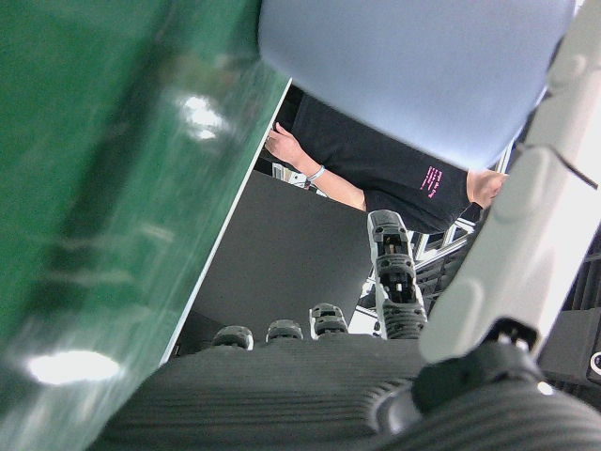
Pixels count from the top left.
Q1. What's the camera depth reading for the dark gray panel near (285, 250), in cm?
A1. 57 cm

